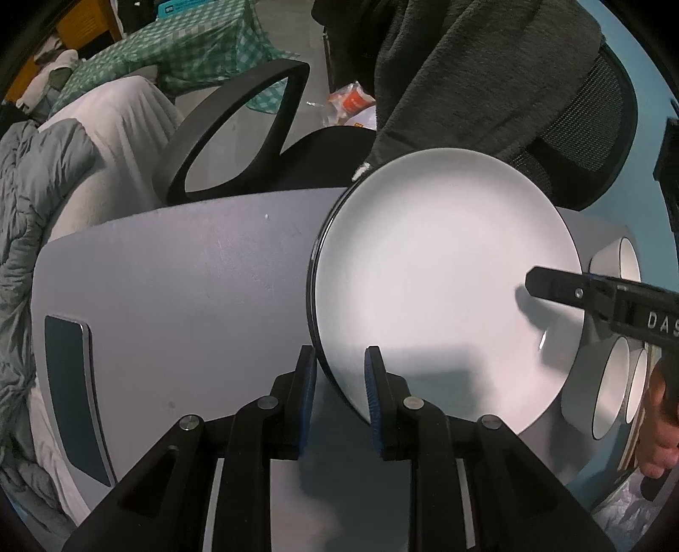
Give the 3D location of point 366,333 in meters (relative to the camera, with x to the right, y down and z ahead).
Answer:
(0.014, 0.023, 0.121)

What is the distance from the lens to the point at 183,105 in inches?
32.14

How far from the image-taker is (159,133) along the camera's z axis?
23.27 inches

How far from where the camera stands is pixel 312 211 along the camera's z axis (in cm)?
15.4

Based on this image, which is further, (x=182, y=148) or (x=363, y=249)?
(x=182, y=148)

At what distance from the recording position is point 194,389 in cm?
13.4

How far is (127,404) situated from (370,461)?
171mm

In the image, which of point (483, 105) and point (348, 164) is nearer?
point (483, 105)

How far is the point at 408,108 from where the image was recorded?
298mm

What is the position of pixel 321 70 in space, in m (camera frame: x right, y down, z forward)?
(-0.076, -1.044, 0.942)

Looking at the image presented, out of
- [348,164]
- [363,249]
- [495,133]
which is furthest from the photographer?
[348,164]

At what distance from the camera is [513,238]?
0.13 meters

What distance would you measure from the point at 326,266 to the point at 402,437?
0.08 metres

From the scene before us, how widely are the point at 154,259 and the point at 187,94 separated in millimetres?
1264

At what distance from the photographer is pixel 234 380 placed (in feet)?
0.45

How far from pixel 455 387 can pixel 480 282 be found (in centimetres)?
6.2

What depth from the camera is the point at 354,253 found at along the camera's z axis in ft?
0.39

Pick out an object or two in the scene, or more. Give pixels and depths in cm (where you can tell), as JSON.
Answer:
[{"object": "dark phone", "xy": [68, 382]}, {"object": "white plate", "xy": [425, 276], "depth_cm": 13.1}, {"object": "black office chair", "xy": [238, 128], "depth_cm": 84.1}, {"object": "pale grey table", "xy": [191, 297], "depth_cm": 14.0}]
